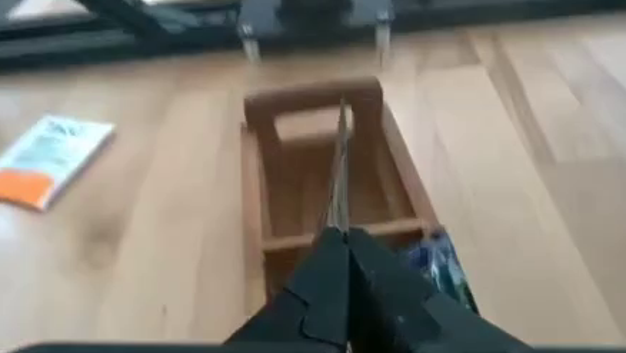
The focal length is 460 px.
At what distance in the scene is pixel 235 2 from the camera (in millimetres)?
425

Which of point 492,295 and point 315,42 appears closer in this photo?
point 492,295

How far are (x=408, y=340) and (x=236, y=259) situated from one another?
7.41 inches

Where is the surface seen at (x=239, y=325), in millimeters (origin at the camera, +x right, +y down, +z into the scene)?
(-35, 70, 214)

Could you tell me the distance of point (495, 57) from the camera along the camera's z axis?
0.36m

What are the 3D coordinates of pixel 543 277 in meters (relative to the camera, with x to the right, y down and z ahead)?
(0.108, 0.048, 0.220)

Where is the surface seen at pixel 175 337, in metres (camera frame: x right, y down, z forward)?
(-0.065, 0.076, 0.212)

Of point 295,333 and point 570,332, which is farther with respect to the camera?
point 570,332

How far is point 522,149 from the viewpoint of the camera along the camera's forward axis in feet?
0.93

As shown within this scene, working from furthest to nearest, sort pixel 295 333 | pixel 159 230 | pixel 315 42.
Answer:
pixel 315 42 > pixel 159 230 > pixel 295 333

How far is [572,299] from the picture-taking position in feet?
0.69

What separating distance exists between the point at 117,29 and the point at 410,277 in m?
0.41

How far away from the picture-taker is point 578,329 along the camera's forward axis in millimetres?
201

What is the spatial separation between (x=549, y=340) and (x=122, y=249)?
8.52 inches

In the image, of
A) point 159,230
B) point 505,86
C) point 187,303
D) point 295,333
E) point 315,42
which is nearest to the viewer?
point 295,333

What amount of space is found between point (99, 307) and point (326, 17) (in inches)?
10.64

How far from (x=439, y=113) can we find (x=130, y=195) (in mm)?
208

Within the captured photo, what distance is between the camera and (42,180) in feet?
0.97

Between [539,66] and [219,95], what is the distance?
23.9 centimetres

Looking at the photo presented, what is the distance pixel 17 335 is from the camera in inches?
8.62

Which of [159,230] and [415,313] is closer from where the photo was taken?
[415,313]

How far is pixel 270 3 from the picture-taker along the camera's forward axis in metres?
0.40

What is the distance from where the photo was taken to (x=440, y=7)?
387 millimetres
